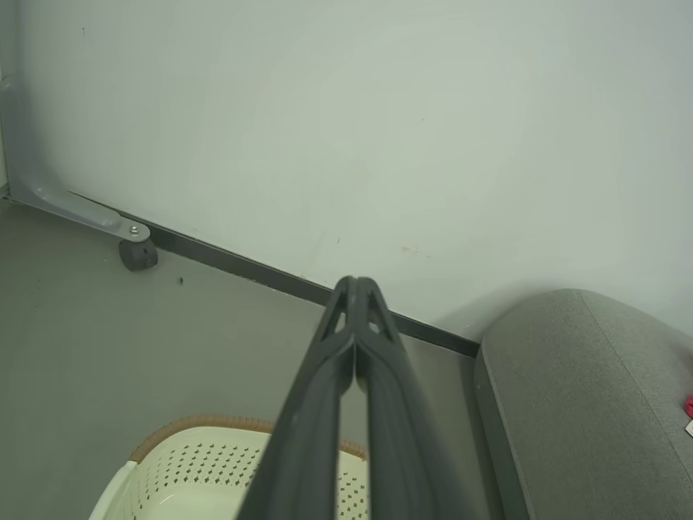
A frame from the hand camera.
Question: Based on this photo, what's the distance between the surface at (103, 313) and the seat at (570, 404)?
Answer: 70.4cm

Question: Identify whichever of the surface at (611, 310) and the surface at (125, 386) lies farther from the camera.
Answer: the surface at (611, 310)

Question: Along the viewing direction, how far away is the surface at (97, 232)?
Answer: 60.4cm

Question: How far is the seat at (570, 404) from where the picture was taken?
Answer: 50.3cm

Question: Can you tell me whether the surface at (567, 97) or the surface at (260, 345) is closer to the camera?
Answer: the surface at (567, 97)

Question: please estimate depth for the surface at (112, 183)
Answer: 56.5cm

Question: Judging from the image, how far is the surface at (112, 183) from the surface at (125, 386)?
Answer: 32.0cm

Question: I'd like the distance from the camera to the surface at (103, 313).
Answer: 52.5cm

